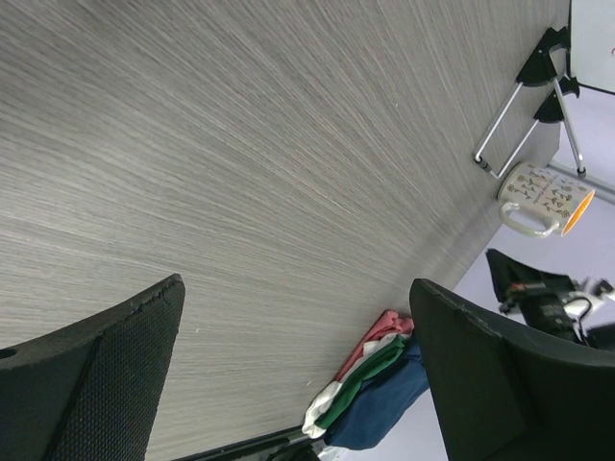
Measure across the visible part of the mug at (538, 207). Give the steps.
Actual size ≈ 11.2 cm
Opposite edges: (525, 235), (556, 173)
Apparent size = sqrt((556 - 525)^2 + (235 - 173)^2) = 69 px
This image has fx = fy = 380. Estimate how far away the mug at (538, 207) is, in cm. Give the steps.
Distance from the camera = focal length * actual size / apparent size = 380 * 11.2 / 69 = 61.7 cm
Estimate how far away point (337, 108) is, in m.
0.292
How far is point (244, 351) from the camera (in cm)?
39.0
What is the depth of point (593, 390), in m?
0.057
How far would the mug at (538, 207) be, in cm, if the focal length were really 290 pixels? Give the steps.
Distance from the camera = focal length * actual size / apparent size = 290 * 11.2 / 69 = 47.1 cm
